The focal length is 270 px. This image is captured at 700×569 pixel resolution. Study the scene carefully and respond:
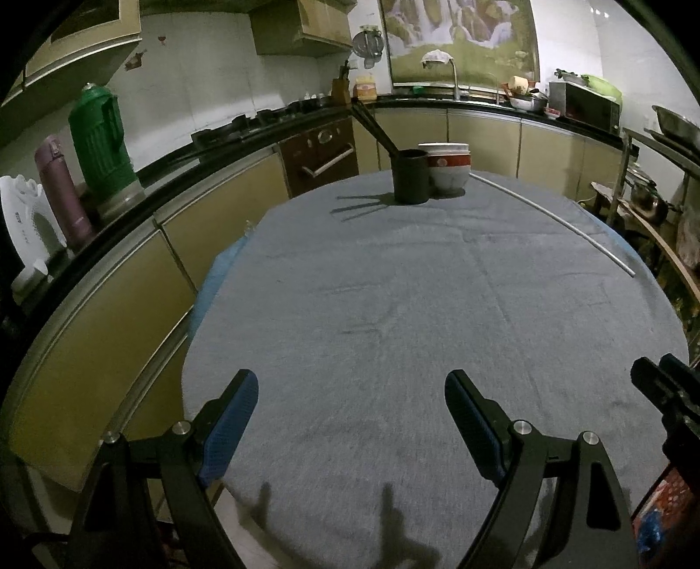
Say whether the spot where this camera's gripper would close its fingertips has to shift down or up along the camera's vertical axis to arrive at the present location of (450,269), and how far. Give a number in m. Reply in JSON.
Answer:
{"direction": "up", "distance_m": 0.076}

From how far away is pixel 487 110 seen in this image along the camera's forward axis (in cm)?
103.4

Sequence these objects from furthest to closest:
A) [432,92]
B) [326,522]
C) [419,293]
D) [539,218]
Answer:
[432,92] → [539,218] → [419,293] → [326,522]

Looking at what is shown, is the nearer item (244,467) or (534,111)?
(244,467)

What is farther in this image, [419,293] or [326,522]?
[419,293]

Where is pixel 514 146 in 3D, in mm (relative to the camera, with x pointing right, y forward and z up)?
(925, 1098, 845)

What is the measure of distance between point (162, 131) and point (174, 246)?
0.761 m

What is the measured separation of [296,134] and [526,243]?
72.0cm

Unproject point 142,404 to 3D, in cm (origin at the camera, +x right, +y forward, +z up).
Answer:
(-43.2, 40.6, -22.1)

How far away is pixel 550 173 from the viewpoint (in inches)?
42.96

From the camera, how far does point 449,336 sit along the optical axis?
10.83 inches

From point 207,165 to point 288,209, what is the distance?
21.6cm

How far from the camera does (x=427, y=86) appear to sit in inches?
56.97

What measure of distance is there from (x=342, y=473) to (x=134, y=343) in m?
0.456

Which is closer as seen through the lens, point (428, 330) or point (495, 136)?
point (428, 330)

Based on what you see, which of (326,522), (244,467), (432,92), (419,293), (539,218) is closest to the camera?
(326,522)

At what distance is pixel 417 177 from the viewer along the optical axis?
47.7 cm

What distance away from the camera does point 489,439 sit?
0.070m

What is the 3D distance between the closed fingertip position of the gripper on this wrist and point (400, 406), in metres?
0.126

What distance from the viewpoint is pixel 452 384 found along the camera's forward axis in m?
0.107

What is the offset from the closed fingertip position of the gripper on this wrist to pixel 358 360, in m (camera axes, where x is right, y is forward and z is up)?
(0.011, 0.140, -0.028)

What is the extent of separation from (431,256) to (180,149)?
1.103m

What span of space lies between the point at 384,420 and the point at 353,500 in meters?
0.078

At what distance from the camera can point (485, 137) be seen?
44.89 inches

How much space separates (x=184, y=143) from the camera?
0.853m

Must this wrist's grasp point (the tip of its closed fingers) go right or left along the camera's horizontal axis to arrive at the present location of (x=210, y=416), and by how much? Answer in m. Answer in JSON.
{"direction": "left", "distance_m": 0.047}

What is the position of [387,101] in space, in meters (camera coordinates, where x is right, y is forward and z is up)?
(0.228, 1.228, 1.141)
